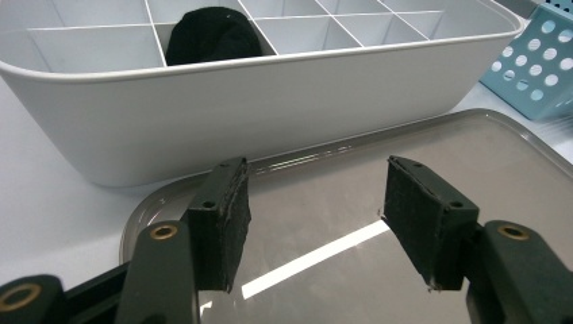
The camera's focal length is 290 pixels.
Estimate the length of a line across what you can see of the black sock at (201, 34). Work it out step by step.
Real size ~ 5.0 cm
Edges: (171, 38), (253, 29)
Size in the image = sqrt((253 - 171)**2 + (38 - 29)**2) = 82 px
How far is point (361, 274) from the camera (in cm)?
15.0
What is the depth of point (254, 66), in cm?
12.5
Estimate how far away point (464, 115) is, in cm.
25.1
